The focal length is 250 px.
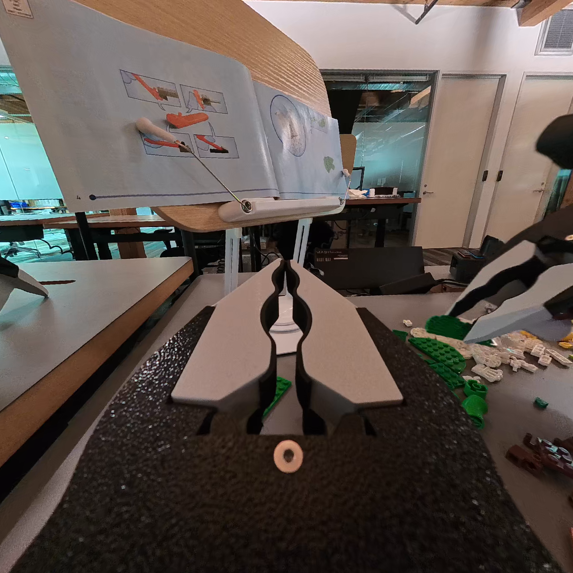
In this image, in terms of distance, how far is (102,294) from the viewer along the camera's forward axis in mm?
348

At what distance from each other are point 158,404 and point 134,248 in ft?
9.352

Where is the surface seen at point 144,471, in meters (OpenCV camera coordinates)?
(-0.027, 0.036, 0.047)

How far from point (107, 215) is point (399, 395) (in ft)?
8.760

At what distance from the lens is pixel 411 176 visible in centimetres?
385.9

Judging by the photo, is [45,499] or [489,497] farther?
[45,499]

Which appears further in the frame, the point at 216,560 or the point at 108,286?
the point at 108,286

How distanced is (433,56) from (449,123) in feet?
2.831

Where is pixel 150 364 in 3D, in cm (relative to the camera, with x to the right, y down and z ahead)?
(-4.0, 2.3, 7.3)

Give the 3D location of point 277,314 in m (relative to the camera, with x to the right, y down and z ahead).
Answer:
(-0.004, 0.012, 0.109)

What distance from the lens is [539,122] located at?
3624 millimetres

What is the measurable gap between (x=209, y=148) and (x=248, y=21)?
0.178 m

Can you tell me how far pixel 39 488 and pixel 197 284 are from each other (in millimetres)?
392

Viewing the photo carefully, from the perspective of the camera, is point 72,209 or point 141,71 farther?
point 141,71

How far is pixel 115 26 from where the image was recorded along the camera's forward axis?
0.167 meters

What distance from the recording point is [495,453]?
0.175 metres

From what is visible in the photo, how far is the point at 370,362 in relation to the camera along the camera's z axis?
7.4 cm

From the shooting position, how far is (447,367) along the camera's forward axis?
255 millimetres

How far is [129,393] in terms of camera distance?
0.213 ft

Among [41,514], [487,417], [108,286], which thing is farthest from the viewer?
[108,286]

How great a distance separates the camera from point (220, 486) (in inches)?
1.79

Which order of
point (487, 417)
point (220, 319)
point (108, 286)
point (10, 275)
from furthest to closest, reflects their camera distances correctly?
1. point (108, 286)
2. point (10, 275)
3. point (487, 417)
4. point (220, 319)

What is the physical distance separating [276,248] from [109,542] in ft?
11.294
